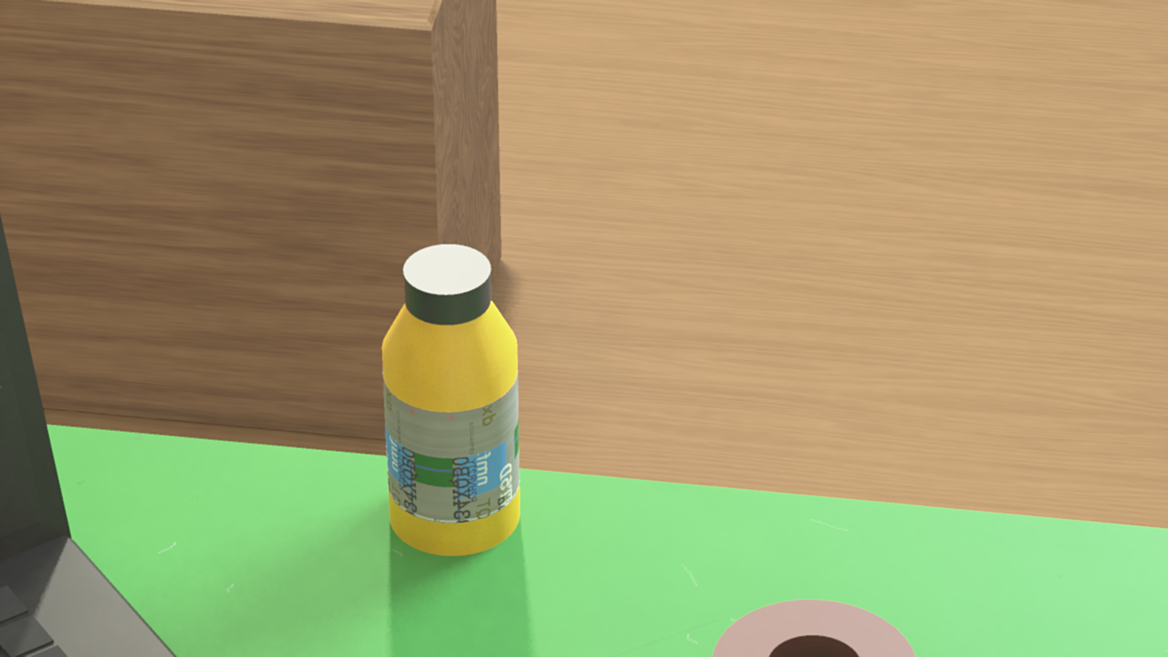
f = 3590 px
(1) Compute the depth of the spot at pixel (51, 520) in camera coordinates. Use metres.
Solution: 1.3 metres.
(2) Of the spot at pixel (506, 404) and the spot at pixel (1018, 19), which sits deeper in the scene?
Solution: The spot at pixel (1018, 19).
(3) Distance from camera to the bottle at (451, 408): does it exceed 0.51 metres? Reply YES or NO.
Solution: YES.
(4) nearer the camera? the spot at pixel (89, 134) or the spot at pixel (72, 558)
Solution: The spot at pixel (72, 558).
